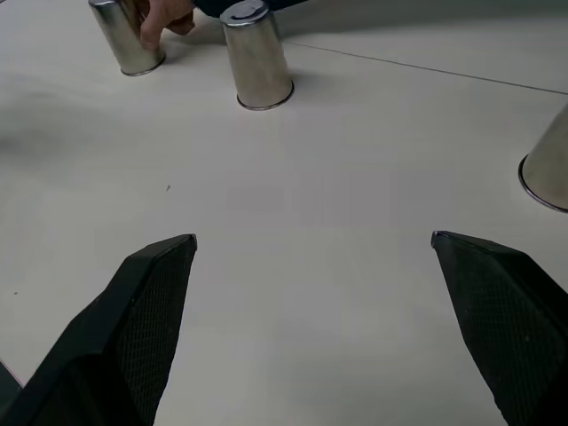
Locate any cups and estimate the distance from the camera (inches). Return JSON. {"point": [256, 54], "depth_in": 11.9}
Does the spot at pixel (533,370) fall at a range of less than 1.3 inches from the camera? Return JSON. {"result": false}
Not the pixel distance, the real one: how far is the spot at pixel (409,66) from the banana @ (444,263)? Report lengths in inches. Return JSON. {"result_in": null}
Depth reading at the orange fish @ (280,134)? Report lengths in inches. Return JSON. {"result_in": null}
